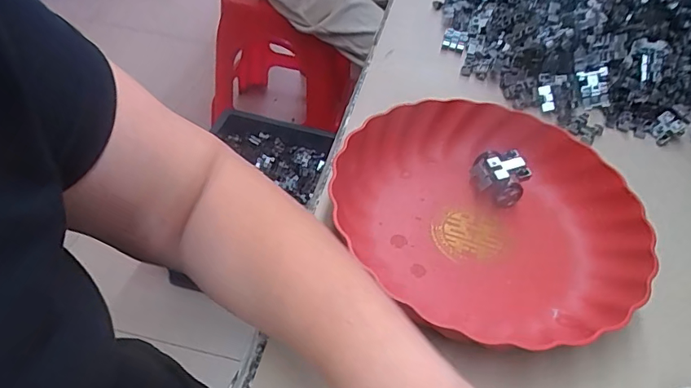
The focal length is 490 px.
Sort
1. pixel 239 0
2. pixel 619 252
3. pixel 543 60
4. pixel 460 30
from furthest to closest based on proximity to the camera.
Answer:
pixel 239 0, pixel 460 30, pixel 543 60, pixel 619 252

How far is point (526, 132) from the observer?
0.473m

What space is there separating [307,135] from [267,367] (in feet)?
3.538

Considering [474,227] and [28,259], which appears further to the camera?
[474,227]

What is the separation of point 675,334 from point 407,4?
1.937 ft

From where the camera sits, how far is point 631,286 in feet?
1.163

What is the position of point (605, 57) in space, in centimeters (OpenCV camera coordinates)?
(30.8, -16.1, 57.8)

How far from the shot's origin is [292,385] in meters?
0.316

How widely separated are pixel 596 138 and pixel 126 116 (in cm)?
48.6

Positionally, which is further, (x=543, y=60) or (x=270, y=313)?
(x=543, y=60)

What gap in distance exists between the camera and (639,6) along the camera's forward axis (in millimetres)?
605

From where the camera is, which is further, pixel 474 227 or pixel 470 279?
pixel 474 227

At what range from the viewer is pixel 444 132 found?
483 mm

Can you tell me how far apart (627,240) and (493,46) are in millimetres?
329

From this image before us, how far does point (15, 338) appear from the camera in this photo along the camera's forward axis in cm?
18.2

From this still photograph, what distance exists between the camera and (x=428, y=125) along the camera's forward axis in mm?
478

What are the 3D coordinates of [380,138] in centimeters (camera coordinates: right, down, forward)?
(3.2, -5.2, 45.5)

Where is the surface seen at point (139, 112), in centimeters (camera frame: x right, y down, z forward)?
(-10.5, -4.2, 24.9)

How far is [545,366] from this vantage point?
33.7 centimetres

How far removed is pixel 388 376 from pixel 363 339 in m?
0.020

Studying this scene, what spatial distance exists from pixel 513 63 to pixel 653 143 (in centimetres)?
17.9

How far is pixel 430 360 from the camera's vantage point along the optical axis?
0.758ft

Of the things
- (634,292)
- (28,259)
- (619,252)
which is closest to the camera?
(28,259)
